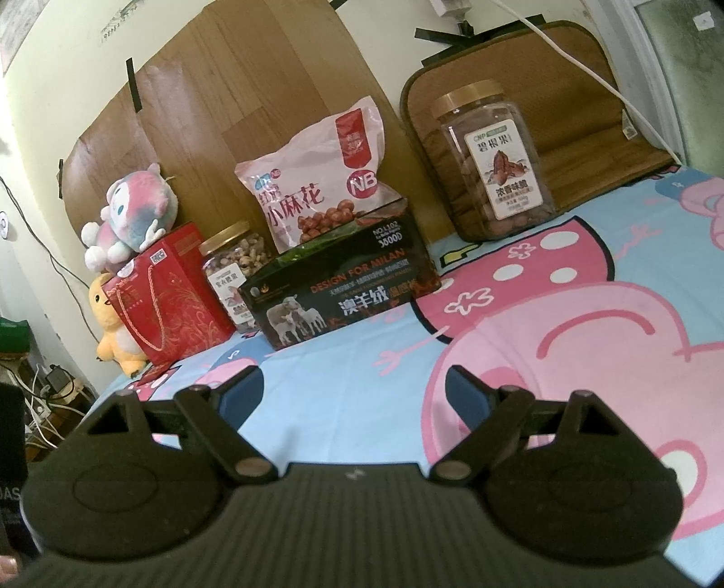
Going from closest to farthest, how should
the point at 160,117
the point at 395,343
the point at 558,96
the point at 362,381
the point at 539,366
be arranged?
1. the point at 539,366
2. the point at 362,381
3. the point at 395,343
4. the point at 558,96
5. the point at 160,117

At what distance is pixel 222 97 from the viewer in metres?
0.461

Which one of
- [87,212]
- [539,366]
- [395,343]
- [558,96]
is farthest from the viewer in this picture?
[87,212]

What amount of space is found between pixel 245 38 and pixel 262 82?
0.303 feet

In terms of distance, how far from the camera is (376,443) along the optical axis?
182 mm

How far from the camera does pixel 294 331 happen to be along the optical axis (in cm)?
35.6

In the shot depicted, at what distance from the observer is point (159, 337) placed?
51.6cm

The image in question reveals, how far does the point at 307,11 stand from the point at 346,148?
0.247 meters

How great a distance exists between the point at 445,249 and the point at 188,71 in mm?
520

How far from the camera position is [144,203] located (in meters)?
0.458

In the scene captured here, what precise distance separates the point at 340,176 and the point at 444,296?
0.236 metres

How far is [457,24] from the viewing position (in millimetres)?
366

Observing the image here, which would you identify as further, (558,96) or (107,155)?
(107,155)

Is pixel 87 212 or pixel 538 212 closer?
pixel 538 212

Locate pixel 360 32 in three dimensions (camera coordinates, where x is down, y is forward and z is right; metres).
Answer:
(-0.388, 0.400, 0.014)

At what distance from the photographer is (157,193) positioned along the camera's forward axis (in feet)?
1.559

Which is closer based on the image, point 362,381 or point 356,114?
point 362,381

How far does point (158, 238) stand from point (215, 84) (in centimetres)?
27.2

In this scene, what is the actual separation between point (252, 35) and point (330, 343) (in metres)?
0.487

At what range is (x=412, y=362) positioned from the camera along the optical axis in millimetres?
234

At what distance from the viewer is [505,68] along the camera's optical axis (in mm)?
371

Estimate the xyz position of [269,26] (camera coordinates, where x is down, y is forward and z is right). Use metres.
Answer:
(-0.416, 0.402, -0.130)

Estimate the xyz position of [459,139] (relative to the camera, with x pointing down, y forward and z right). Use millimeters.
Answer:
(-155, 313, 112)
